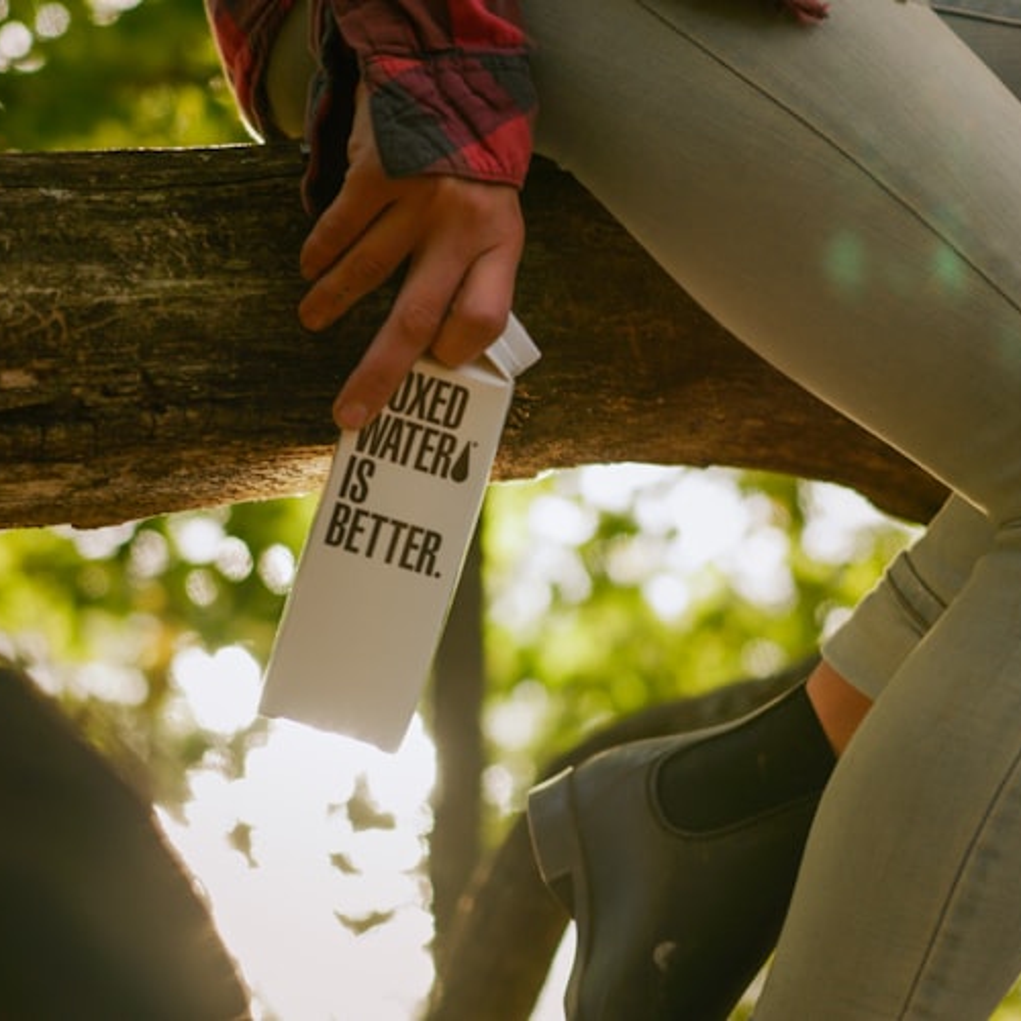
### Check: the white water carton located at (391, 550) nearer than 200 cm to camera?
Yes

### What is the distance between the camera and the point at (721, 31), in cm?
106.1 cm or so.

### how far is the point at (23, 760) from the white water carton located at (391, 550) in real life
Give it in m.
Around 0.525 m.

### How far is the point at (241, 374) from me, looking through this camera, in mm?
It's about 1216 mm away.

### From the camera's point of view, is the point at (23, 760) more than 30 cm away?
Yes

